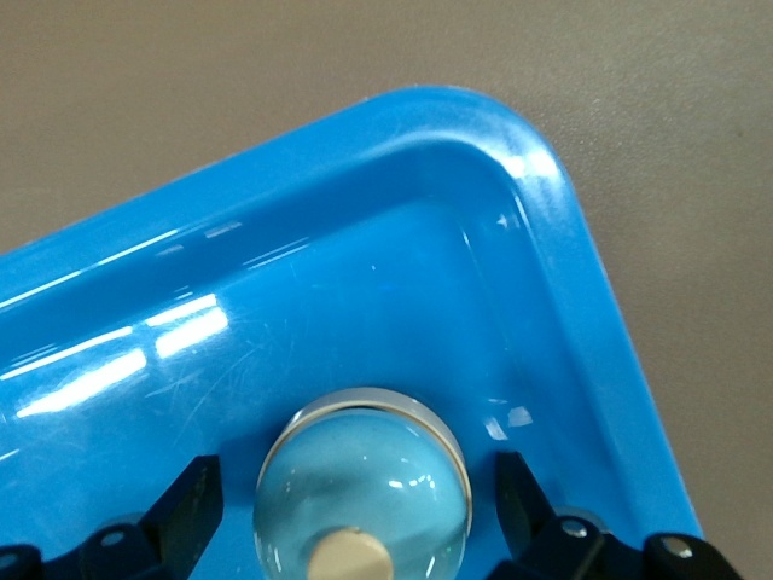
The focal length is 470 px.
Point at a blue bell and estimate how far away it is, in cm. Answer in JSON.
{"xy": [360, 488], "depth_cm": 11.1}
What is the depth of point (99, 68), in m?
0.148
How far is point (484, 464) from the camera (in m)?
0.146
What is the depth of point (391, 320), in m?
0.144
